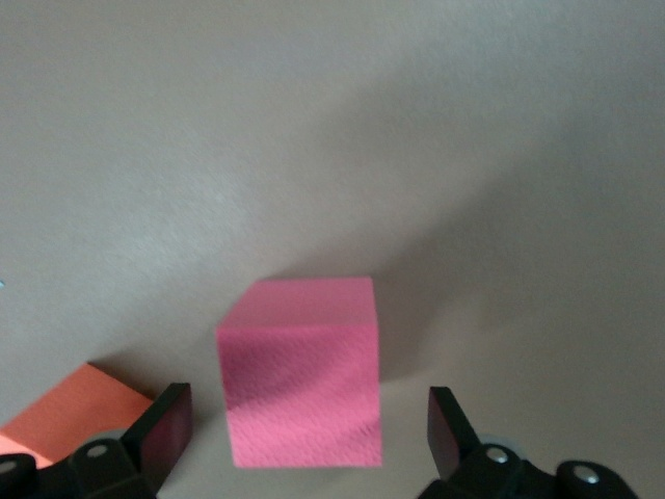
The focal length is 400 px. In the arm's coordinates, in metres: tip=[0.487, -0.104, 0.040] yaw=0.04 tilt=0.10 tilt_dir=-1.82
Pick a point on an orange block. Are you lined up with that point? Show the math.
Orange block: at (88, 404)
Where the gripper would land: (310, 406)
Gap right in the picture ~ -0.110 m
Gap up in the picture ~ -0.013 m
Picture right, in the arm's axes = (cos(yaw), sin(yaw)) = (cos(0.04), sin(0.04)) = (0.999, 0.040)
Picture up, in the arm's axes = (-sin(yaw), cos(yaw)) = (-0.040, 0.999)
Move = gap right * picture right + gap up * picture up = -0.110 * (0.999, 0.040) + (-0.013) * (-0.040, 0.999) = (-0.109, -0.017) m
New position = tip + move = (0.487, -0.104) + (-0.109, -0.017) = (0.378, -0.121) m
Distance to move = sqrt((-0.109)**2 + (-0.017)**2) = 0.110 m
Lined up (within 0.02 m)? 0.110 >= 0.02, so no
